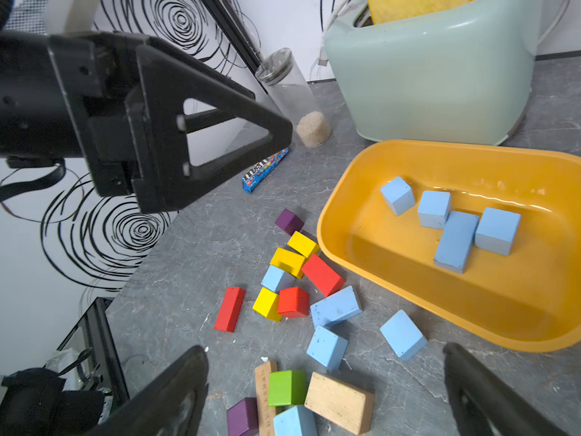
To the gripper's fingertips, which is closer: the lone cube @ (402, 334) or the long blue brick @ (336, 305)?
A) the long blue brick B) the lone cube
B
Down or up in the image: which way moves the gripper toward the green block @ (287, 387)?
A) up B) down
B
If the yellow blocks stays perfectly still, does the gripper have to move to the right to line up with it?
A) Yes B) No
B
